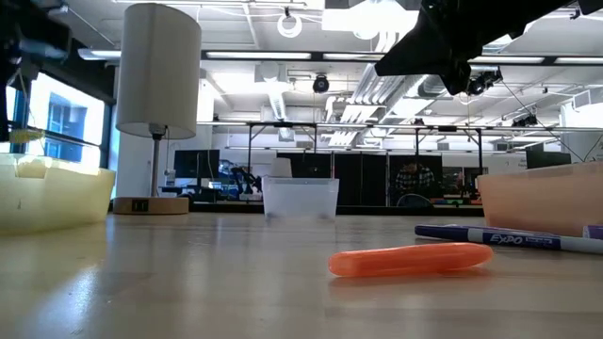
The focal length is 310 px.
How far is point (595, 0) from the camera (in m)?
0.288
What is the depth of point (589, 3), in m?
0.297
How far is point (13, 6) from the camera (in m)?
0.301
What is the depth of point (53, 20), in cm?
32.2
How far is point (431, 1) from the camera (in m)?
0.365
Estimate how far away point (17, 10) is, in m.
0.302
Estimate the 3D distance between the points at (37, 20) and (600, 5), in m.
0.547
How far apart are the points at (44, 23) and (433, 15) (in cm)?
39.4
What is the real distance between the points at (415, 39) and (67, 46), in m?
0.374
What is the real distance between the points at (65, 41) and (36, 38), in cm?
2.4
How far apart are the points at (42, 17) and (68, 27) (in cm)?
2.2
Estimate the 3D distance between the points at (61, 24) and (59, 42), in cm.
2.0
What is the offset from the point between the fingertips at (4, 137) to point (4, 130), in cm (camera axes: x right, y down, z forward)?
0.7, -0.7, -0.7
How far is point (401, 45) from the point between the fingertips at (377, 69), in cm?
3.5
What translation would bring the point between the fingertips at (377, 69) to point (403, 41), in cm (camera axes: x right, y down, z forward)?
2.3, -2.3, -2.1
